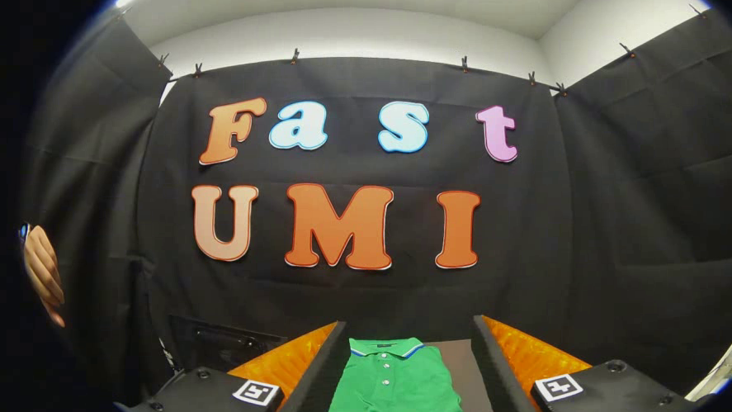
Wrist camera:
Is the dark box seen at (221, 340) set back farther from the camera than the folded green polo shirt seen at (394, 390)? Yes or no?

Yes.

